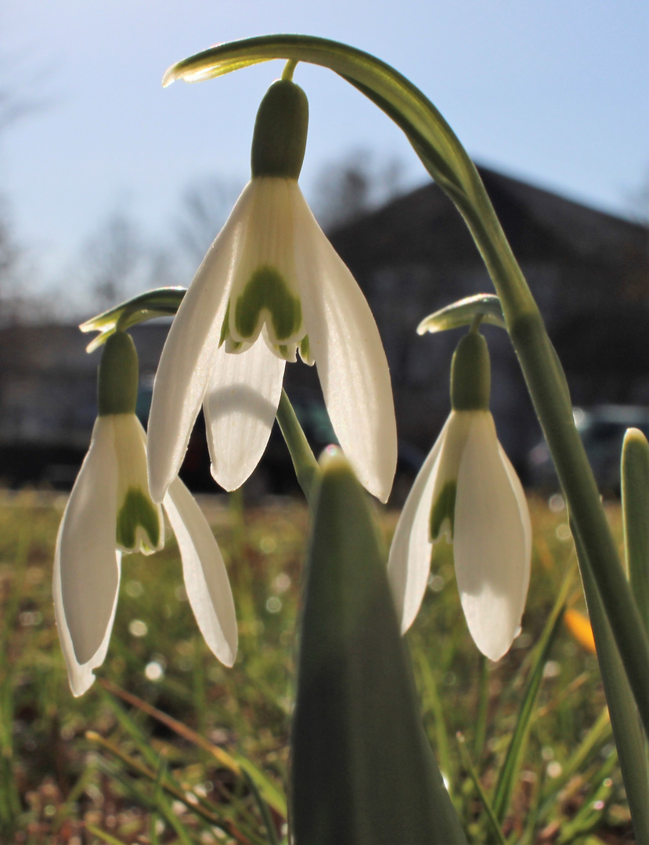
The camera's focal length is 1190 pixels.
gripper opening for the white flower bell @ (267, 326): 1.6 cm
depth to the white flower bell @ (267, 326): 9.7 cm
the white flower bell @ (267, 326) max extent: 3.3 cm
Euclidean the white flower bell @ (267, 326)–the outer white petal @ (192, 351): 0.8 cm
